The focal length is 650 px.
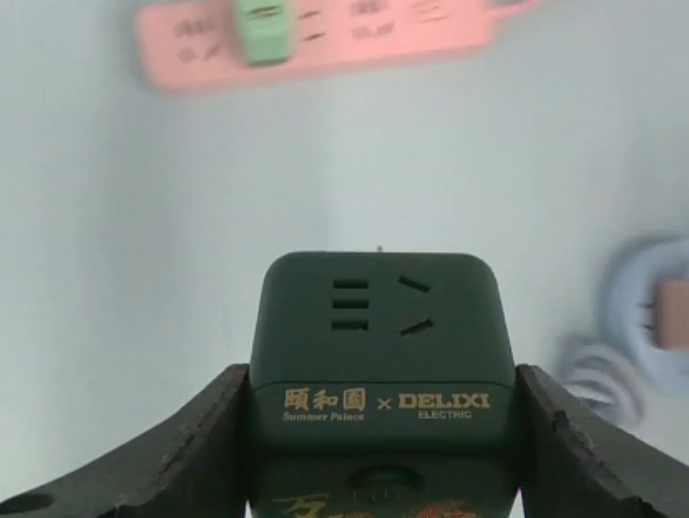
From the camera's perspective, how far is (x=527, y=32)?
414mm

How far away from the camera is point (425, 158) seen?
0.402 m

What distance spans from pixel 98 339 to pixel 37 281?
0.045 metres

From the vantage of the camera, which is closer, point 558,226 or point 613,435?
point 613,435

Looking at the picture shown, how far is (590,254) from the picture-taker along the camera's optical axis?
0.412 meters

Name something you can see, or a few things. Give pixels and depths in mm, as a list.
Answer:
- green cube plug (376, 324): 132 mm
- pink power strip (309, 25): 369 mm

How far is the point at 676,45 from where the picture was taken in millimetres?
427

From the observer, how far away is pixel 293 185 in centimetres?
39.1

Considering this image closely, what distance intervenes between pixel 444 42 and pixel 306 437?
311mm

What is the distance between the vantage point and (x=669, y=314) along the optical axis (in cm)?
37.0

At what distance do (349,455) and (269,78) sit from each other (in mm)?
304

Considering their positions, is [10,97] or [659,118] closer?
[10,97]

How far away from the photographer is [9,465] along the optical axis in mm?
364

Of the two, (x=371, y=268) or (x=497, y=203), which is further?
(x=497, y=203)

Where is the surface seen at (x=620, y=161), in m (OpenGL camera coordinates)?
(0.182, 0.064, -0.417)

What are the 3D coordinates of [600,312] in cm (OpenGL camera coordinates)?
(16.7, -3.5, -40.9)

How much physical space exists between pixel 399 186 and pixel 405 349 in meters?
0.279

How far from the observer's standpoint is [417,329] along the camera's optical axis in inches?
5.18
